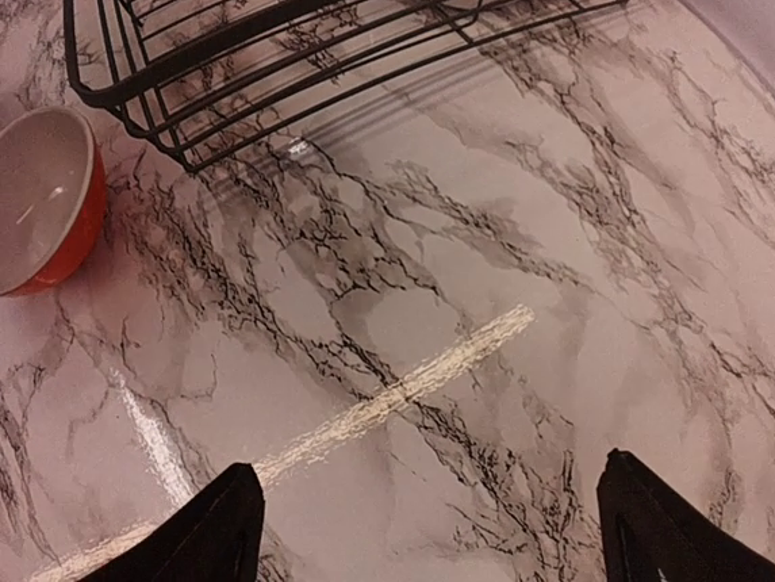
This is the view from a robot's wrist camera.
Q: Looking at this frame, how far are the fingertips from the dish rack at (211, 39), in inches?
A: 6.4
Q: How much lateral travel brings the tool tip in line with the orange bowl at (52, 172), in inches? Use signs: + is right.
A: -9.5
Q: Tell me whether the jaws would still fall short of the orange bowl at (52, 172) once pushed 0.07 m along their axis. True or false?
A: true
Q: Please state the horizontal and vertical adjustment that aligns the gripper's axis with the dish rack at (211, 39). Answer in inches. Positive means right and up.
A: [-3.2, 3.6]
